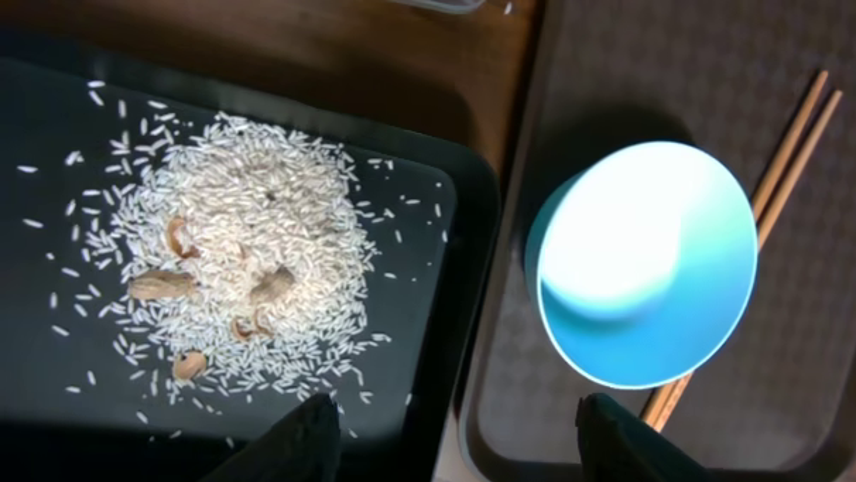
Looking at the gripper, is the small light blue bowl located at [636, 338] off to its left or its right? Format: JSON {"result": "right"}
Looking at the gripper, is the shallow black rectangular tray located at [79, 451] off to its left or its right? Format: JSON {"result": "left"}
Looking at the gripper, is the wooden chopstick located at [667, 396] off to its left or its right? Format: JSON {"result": "right"}
